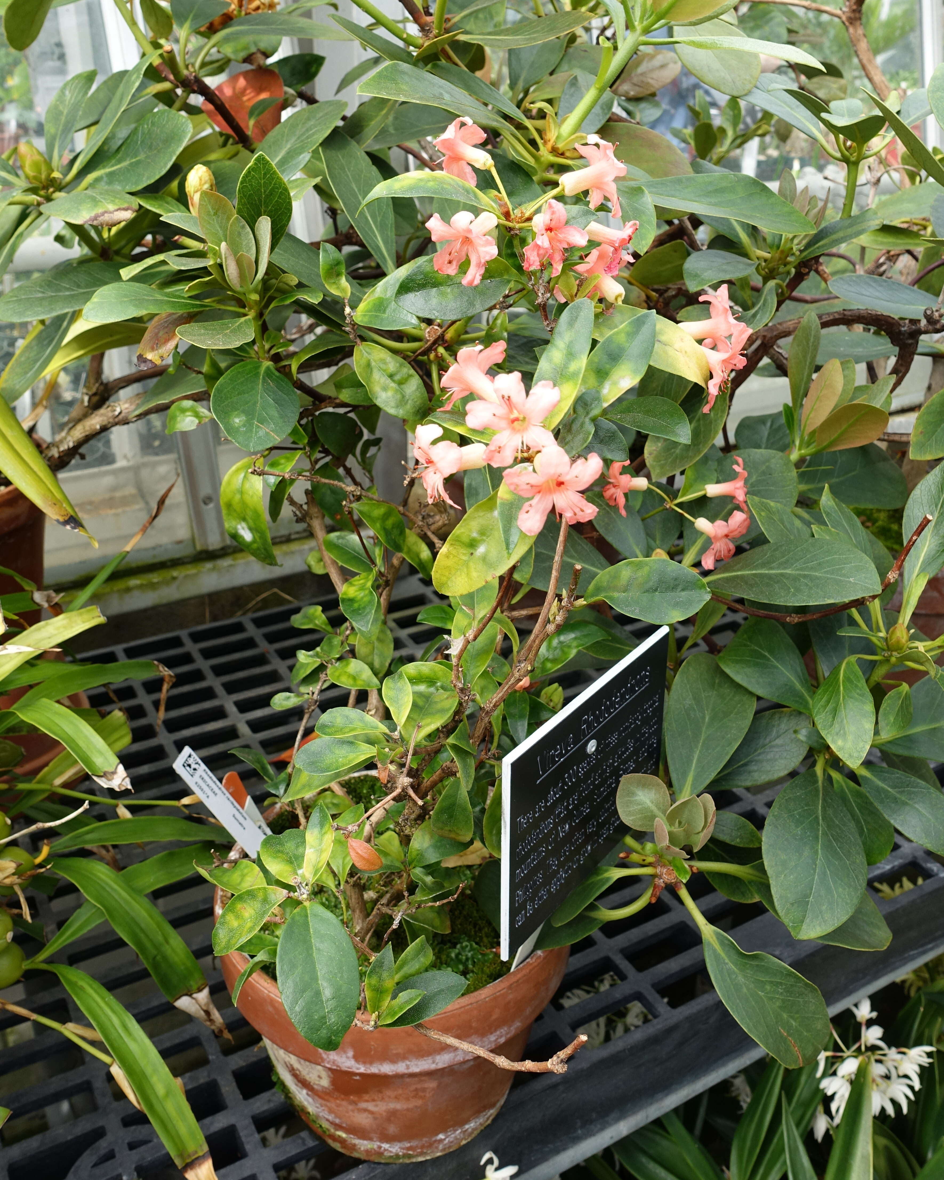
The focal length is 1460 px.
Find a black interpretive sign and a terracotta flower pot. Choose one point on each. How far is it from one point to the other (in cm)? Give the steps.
Black interpretive sign: pixel (575, 787), depth ≈ 89.8 cm
Terracotta flower pot: pixel (402, 1063), depth ≈ 89.2 cm
Difference in the image plane ≈ 19.8 cm
Depth difference = 89.8 − 89.2 = 0.6 cm
Total distance = √(difference in the image plane² + depth difference²) = √(19.8² + 0.6²) = 19.8 cm
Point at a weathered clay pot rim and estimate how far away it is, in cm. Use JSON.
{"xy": [443, 1015], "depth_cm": 89.2}
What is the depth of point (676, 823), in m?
0.888
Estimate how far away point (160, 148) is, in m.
0.949
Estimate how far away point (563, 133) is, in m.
0.879
